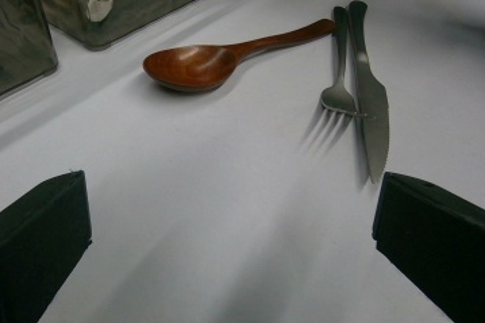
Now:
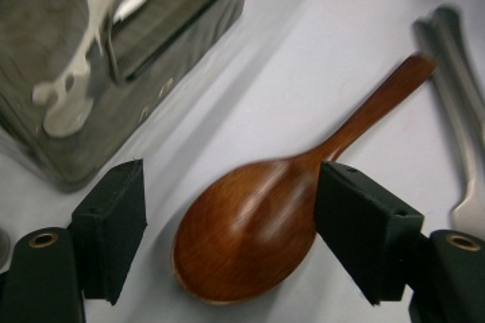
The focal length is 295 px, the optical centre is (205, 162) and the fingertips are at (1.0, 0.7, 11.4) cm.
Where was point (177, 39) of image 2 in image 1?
out of view
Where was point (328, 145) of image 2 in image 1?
[248, 44]
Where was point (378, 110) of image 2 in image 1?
[287, 37]
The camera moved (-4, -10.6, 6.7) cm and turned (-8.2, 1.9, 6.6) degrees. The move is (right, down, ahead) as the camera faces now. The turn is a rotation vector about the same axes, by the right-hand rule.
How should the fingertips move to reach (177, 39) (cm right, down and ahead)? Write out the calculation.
Same point in image 1: out of view, so can't triangulate
Depth: about 12.4 cm
Right of the camera = (x - centre x) * depth / focal length = (177 - 205) * 12.4 / 295 = -1.2 cm
Down from the camera = (y - centre y) * depth / focal length = (39 - 162) * 12.4 / 295 = -5.2 cm
Offset = (right, down, depth) - fingertips = (-1.2, -5.2, 12.4) - (1.0, 0.7, 11.4) = (-2.2, -5.9, 1.0) cm
Would the fingertips close on that exact spot? no
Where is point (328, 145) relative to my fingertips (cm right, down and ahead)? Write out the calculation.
Same point in image 1: (248, 44)
Lens distortion: small
Corrected for the turn = (248, 44) rotated by (8.2, -1.9, -6.6) degrees = (224, -12)
Shift in y = -12 - 145 = -157 px
Pixels from centre = -12 - 162 = -174 px
Depth = (focal length * move down - pixels from centre * move ahead) / shift = (295 * (-10.6) - (-174) * 6.7) / (-157) = (-3127 - (-1165.8)) / (-157) = -1961.2 / (-157) = 12.5 cm
Right of the camera = (x - centre x) * depth / focal length = (328 - 205) * 12.5 / 295 = 5.2 cm
Down from the camera = (y - centre y) * depth / focal length = (145 - 162) * 12.5 / 295 = -0.7 cm
Offset = (right, down, depth) - fingertips = (5.2, -0.7, 12.5) - (1.0, 0.7, 11.4) = (4.2, -1.4, 1.1) cm
Would the fingertips close on that exact spot? no
